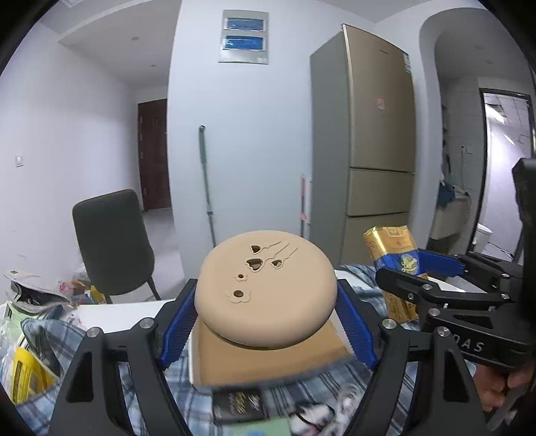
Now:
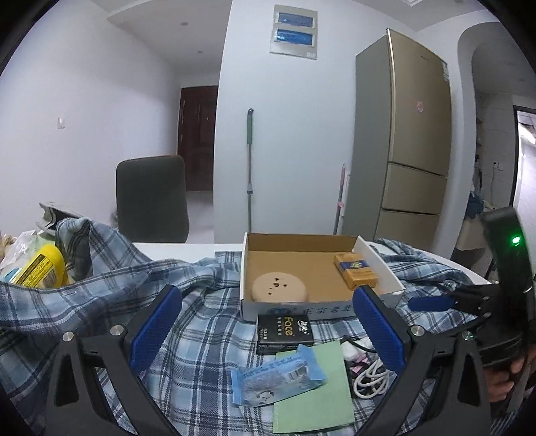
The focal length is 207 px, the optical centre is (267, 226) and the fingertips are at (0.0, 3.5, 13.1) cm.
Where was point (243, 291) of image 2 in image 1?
[191, 375]
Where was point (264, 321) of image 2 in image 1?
[216, 400]
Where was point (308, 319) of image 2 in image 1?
[260, 391]
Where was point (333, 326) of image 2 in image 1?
[287, 390]
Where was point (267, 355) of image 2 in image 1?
[226, 426]
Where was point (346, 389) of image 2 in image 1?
out of view
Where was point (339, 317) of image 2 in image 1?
[293, 381]
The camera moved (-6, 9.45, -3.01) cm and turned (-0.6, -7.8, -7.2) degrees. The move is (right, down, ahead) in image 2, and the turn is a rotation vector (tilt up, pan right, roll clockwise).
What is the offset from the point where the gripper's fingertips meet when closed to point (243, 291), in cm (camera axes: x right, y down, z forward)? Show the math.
In image 1: (191, 375)
Lens distortion: too large to triangulate
Depth ≈ 24.3 cm
Right of the camera ≈ -3.0 cm
Down from the camera ≈ 8.0 cm
From the fingertips = (right, down, depth) − fingertips = (-3.0, 8.0, 24.3) − (0.0, 3.5, 13.1) = (-3.0, 4.5, 11.2) cm
Is that point where the fingertips would close? no
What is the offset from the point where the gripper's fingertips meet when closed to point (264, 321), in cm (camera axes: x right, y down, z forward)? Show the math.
In image 1: (216, 400)
Lens distortion: too large to triangulate
Depth ≈ 22.6 cm
Right of the camera ≈ -0.4 cm
Down from the camera ≈ 11.3 cm
From the fingertips = (right, down, depth) − fingertips = (-0.4, 11.3, 22.6) − (0.0, 3.5, 13.1) = (-0.4, 7.8, 9.5) cm
Is that point where the fingertips would close? no
